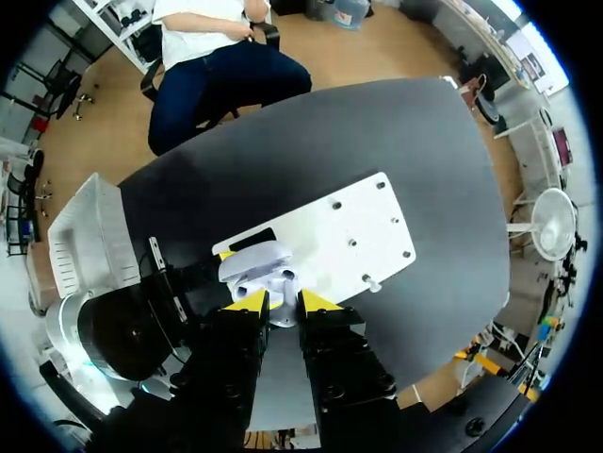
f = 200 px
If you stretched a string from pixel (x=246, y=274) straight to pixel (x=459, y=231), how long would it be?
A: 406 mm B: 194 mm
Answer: A: 406 mm
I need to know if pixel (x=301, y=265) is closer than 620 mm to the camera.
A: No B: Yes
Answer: B: Yes
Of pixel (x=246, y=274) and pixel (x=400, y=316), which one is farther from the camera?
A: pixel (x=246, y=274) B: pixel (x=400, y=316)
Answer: B: pixel (x=400, y=316)
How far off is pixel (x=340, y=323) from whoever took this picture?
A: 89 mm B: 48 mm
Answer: A: 89 mm
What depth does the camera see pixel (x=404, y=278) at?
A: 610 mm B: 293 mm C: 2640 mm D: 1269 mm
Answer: B: 293 mm
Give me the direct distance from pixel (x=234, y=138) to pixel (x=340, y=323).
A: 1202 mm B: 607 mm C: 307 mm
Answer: C: 307 mm
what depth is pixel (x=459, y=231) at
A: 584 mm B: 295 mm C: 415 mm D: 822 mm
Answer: B: 295 mm
